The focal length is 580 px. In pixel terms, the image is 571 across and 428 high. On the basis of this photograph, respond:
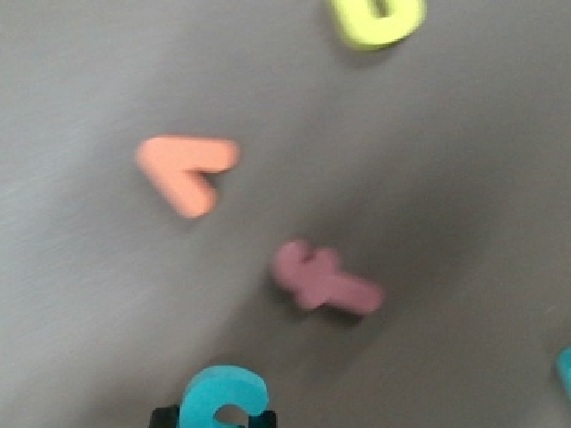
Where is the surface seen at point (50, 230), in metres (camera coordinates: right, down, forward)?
(-0.068, 0.005, 0.163)

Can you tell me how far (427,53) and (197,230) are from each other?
8.7 cm

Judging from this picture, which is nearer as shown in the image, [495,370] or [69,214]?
[69,214]

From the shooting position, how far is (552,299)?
189 mm

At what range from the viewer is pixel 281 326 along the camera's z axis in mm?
176

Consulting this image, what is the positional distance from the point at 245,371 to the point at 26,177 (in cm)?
8.2

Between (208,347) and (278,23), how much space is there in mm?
98

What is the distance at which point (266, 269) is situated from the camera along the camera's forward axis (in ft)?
0.571

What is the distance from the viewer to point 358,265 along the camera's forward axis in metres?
0.179

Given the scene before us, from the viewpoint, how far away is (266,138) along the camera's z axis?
0.172 m

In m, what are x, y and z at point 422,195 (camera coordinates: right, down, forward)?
(0.042, -0.005, 0.181)

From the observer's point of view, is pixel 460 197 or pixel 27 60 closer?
pixel 27 60

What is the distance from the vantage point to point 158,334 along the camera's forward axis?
17.0 centimetres

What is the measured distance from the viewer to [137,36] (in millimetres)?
165

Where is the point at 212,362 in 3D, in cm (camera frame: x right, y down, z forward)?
(-2.2, 4.5, 17.3)

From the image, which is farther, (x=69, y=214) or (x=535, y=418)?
(x=535, y=418)

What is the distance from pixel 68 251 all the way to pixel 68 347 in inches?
1.11

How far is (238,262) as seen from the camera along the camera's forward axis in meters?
0.173

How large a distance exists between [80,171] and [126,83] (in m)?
0.029

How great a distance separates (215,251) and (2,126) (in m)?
0.070

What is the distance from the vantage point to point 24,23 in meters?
0.160
